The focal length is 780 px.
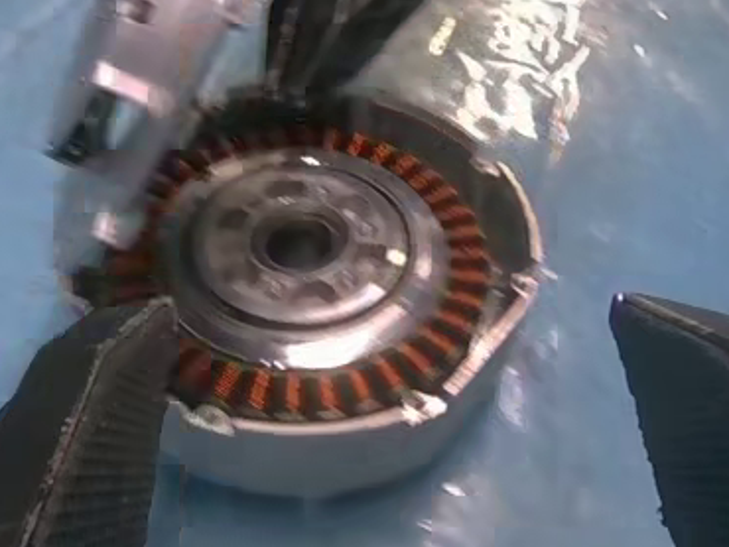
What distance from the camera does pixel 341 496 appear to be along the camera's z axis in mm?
147

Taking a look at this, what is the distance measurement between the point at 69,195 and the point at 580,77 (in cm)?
16.9

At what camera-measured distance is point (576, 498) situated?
5.94 inches

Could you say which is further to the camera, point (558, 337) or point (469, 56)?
point (469, 56)

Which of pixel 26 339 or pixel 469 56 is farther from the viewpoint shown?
pixel 469 56

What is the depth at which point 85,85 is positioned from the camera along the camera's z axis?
0.11m

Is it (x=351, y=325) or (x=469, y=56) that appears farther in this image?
(x=469, y=56)

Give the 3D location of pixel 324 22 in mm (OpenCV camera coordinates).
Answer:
(-8, -52, 159)

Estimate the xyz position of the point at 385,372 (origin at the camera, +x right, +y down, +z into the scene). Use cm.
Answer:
(0.4, 1.7, 13.5)

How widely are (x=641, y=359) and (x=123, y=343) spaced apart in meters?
0.06

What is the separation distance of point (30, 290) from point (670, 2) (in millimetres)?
233

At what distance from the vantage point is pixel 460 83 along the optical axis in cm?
23.6

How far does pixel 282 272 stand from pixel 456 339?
34 millimetres

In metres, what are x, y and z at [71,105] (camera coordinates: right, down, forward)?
(-0.046, -0.027, 0.118)

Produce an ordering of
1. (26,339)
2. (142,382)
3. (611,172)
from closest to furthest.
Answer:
1. (142,382)
2. (26,339)
3. (611,172)

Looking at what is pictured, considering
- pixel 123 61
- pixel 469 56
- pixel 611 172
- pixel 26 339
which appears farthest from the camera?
pixel 469 56

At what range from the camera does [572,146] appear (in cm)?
21.8

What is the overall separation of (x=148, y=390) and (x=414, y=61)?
0.18 m

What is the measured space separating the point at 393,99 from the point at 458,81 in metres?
0.07

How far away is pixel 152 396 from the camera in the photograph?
93mm

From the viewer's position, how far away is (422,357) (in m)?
0.14

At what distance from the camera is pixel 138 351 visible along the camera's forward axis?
0.09 meters

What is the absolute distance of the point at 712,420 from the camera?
0.268ft
